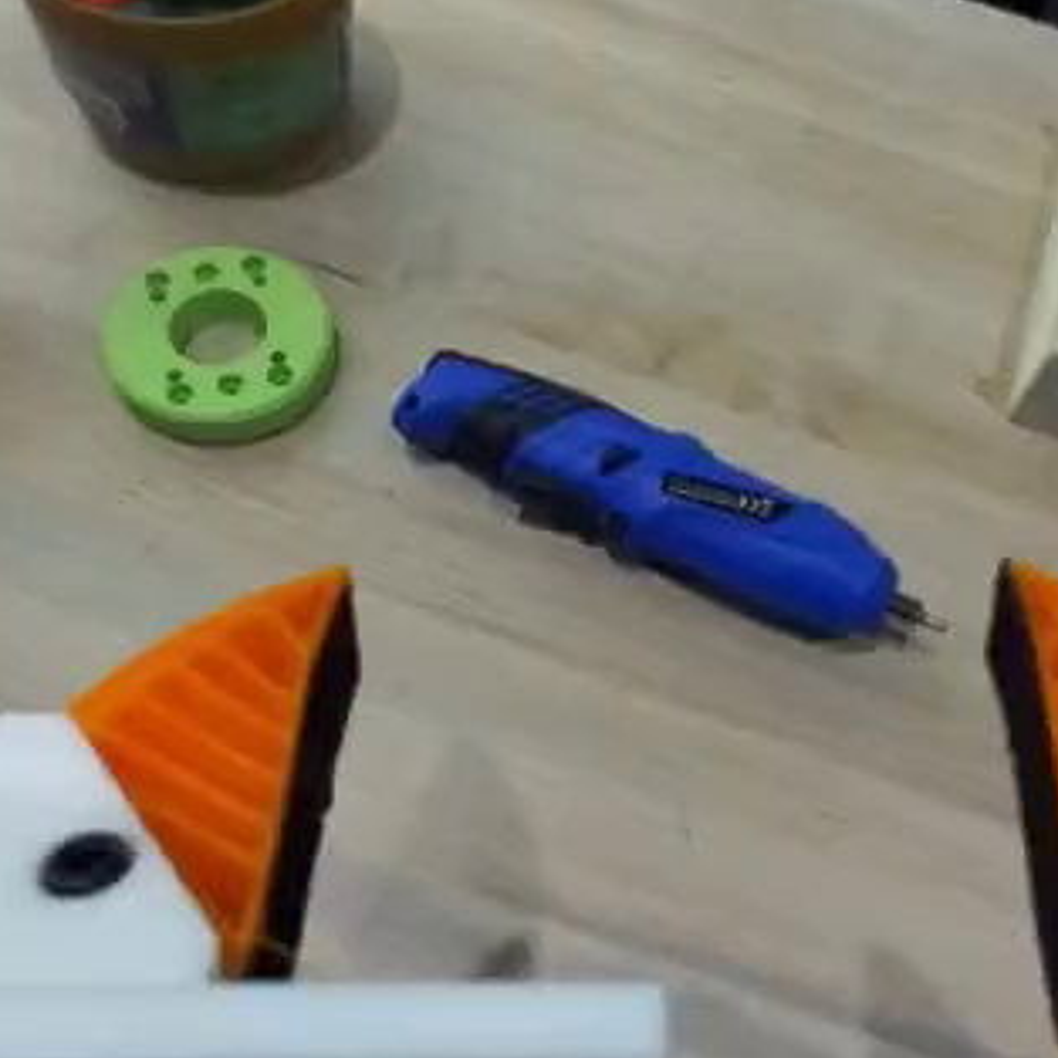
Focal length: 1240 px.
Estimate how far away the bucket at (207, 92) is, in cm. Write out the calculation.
Real size: about 11.8 cm
Opposite edges: (52, 60), (349, 60)
Size in the image = 349 - 52 = 297 px
Depth = focal length * real size / size in the image = 1240 * 11.8 / 297 = 49.3 cm
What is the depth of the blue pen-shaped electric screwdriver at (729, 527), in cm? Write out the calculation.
Real size: about 22.1 cm
Opposite edges: (406, 391), (925, 611)
Size in the image = sqrt((925 - 406)^2 + (611 - 391)^2) = 564 px
Depth = focal length * real size / size in the image = 1240 * 22.1 / 564 = 48.6 cm
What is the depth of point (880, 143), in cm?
62.2
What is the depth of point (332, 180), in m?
0.566
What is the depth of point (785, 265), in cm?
57.6
